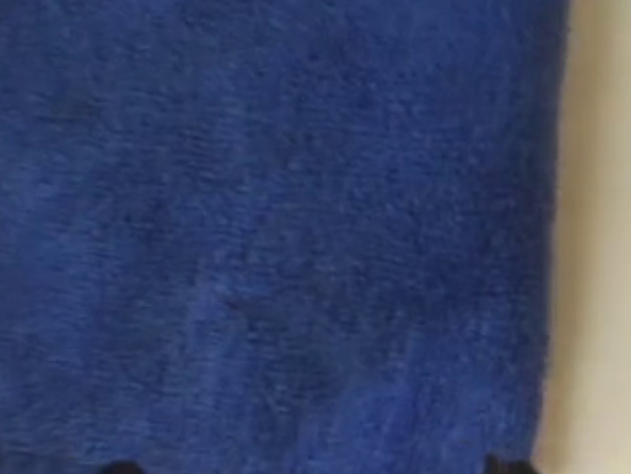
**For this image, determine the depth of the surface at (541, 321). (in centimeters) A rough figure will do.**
15

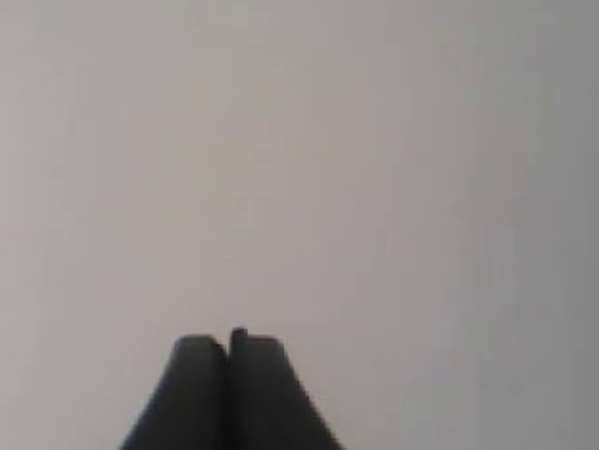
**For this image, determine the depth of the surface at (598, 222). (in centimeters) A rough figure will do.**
34

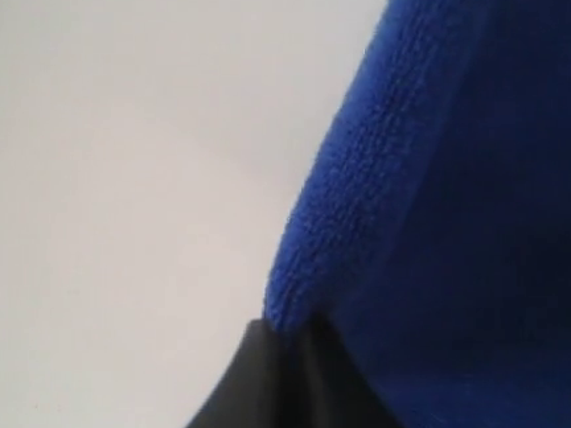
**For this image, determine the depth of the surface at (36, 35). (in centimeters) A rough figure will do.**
34

